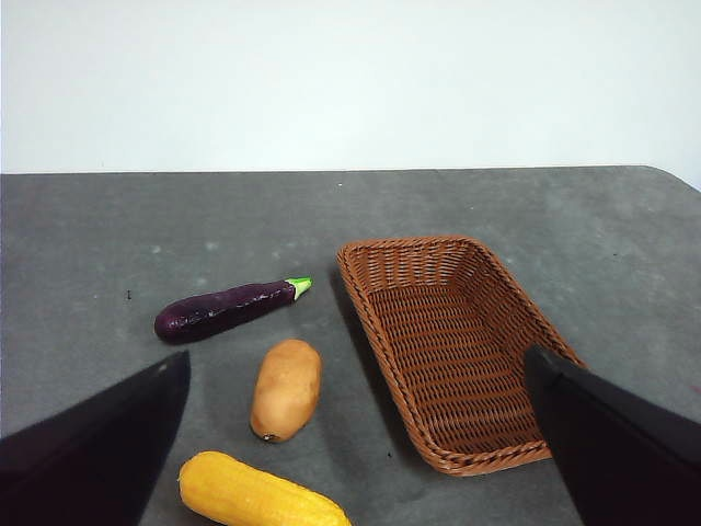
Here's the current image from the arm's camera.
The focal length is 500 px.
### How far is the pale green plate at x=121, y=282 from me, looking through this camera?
I can't tell, because I don't see any pale green plate.

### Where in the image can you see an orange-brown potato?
x=288, y=389

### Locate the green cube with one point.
I can't answer that: there isn't a green cube in the photo.

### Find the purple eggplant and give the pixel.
x=225, y=307

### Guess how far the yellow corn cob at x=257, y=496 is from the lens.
35.2 centimetres.

